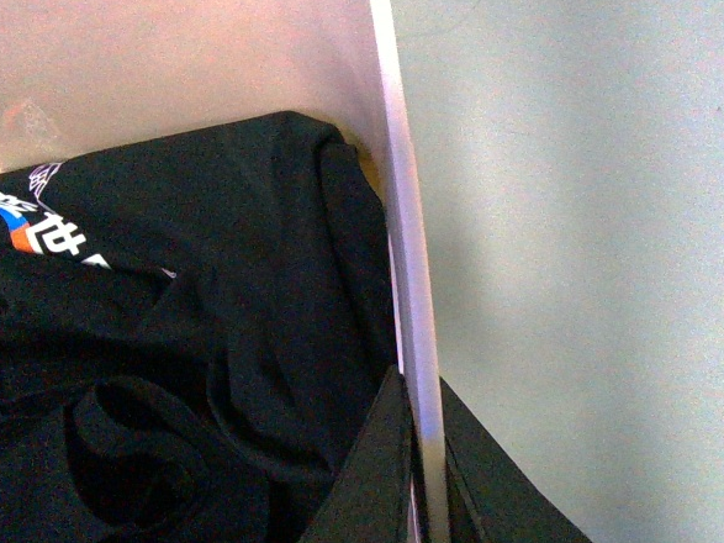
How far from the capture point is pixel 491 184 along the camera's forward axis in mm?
325

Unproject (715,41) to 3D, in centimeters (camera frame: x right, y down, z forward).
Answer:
(23.0, -15.0, 31.7)

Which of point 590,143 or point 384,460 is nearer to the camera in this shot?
point 384,460

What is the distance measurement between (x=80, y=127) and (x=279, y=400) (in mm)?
170

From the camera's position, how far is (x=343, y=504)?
2.61 inches

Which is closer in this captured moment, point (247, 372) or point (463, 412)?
point (463, 412)

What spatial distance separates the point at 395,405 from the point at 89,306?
21.4 centimetres

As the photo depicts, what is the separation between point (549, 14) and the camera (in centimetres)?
32.4

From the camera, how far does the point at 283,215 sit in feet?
0.730

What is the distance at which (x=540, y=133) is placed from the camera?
0.323 meters

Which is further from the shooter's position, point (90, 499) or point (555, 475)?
point (555, 475)

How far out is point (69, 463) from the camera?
8.45 inches

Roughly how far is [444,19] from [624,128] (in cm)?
14.0

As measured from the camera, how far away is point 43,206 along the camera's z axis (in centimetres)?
25.2

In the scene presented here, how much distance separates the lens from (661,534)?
312mm

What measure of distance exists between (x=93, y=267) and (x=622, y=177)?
32.2 centimetres

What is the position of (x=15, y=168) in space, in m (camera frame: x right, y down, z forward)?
(-0.194, -0.058, 0.270)

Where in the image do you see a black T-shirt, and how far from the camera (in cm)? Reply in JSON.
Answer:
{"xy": [151, 374], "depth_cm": 24.3}
